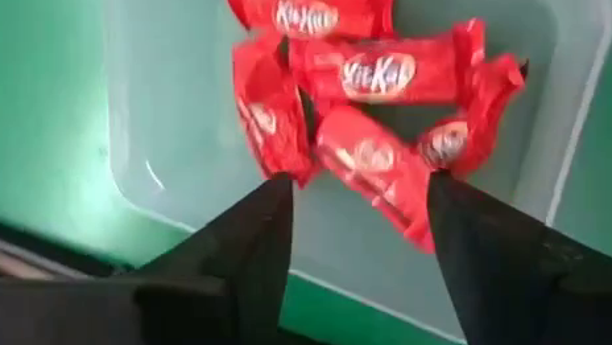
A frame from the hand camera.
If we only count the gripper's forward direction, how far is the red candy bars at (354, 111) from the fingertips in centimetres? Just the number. 8
